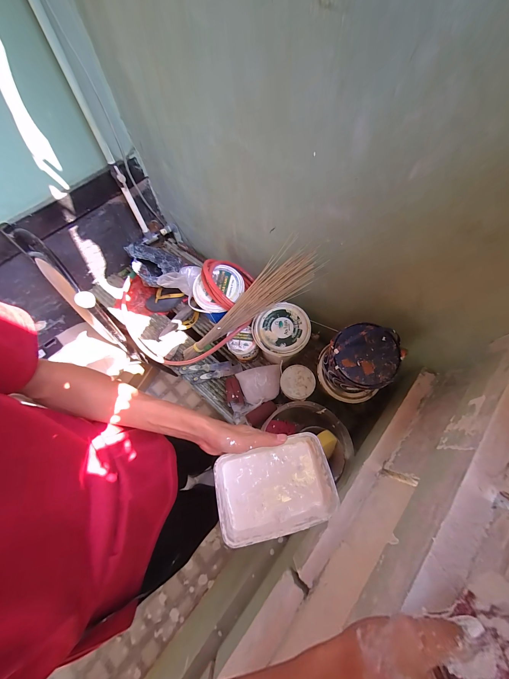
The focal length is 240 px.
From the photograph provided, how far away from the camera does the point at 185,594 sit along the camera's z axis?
1.104m

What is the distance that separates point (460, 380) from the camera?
540mm

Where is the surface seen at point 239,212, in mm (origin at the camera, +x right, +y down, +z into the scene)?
(-48, -397, 746)

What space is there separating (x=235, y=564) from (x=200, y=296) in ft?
4.178

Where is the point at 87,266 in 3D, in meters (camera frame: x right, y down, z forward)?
(-0.686, -0.301, 0.979)

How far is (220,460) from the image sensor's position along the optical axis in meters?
0.369

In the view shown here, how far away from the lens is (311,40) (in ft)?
1.085

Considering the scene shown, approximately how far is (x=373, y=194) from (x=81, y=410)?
597 mm

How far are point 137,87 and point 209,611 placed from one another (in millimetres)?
1907

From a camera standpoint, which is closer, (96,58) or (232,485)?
(232,485)

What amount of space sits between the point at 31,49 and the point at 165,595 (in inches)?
76.34

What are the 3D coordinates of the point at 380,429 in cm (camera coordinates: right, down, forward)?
(32.7, 23.5, 62.1)

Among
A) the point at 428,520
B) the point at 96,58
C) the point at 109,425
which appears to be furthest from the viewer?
the point at 96,58

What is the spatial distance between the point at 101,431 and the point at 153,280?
60.9cm

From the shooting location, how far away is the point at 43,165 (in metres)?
0.688

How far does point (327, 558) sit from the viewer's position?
50.1 cm

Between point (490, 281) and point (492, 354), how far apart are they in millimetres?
135

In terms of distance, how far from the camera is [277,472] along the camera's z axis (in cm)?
38.6

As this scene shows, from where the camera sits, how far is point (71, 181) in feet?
2.521

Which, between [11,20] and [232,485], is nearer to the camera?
[232,485]

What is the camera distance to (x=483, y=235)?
0.362 m

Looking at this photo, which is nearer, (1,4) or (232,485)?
(232,485)

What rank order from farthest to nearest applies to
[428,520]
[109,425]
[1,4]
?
[1,4], [109,425], [428,520]
